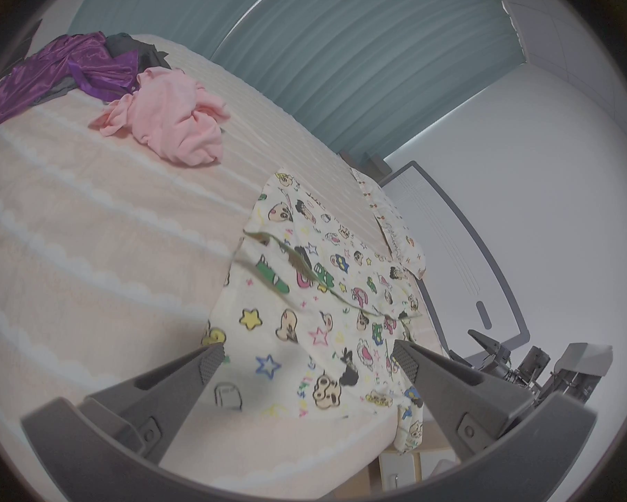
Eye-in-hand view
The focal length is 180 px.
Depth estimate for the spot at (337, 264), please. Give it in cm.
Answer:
36.0
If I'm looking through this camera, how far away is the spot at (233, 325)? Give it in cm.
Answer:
15.2
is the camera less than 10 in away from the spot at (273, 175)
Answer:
No
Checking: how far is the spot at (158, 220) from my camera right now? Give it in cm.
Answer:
14.7
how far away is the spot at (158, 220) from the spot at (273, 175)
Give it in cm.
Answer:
25.8
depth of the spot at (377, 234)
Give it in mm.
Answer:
769
